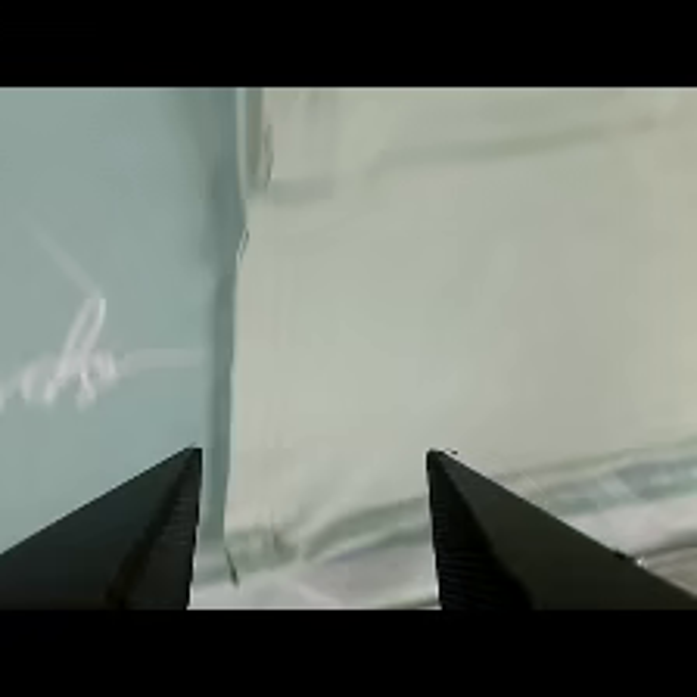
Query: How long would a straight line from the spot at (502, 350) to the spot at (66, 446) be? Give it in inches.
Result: 7.2 inches.
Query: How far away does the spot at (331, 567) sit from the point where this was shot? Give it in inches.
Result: 14.5 inches.
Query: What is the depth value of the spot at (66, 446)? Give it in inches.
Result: 10.6 inches.
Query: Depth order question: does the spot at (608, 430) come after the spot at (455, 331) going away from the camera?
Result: Yes.
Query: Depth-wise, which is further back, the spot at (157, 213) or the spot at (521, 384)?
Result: The spot at (521, 384).
